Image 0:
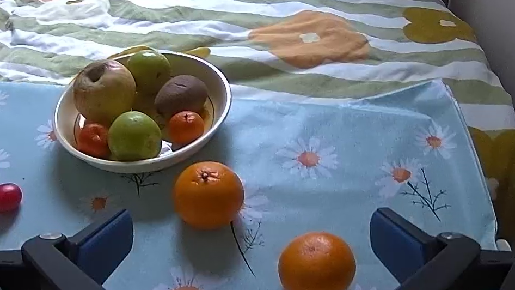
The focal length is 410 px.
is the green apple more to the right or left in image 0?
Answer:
left
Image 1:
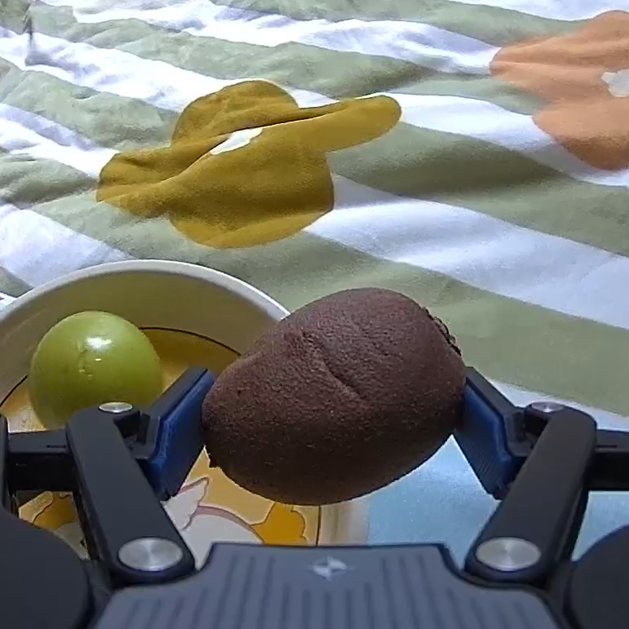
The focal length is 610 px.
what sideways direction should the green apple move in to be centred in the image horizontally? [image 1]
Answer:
right
